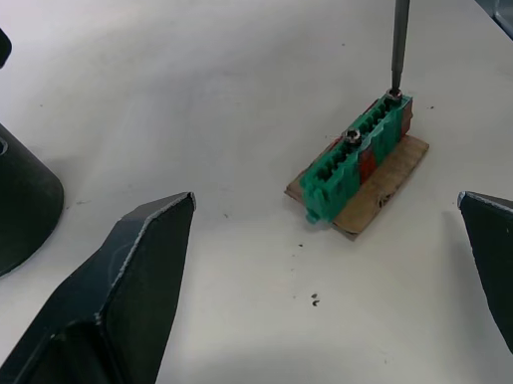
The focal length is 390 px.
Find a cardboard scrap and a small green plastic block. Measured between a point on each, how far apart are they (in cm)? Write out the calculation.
Cardboard scrap: at (391, 174), depth ≈ 12.3 cm
Small green plastic block: at (334, 177), depth ≈ 10.7 cm
Offset in the image plane ≈ 2.0 cm
Depth offset = 12.3 - 10.7 = 1.6 cm
Straight-line distance = √(offset in the image plane² + depth offset²) = √(2.0² + 1.6²) = 2.6 cm
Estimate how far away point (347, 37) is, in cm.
17.2
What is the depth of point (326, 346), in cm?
9.8
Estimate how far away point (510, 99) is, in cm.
13.6
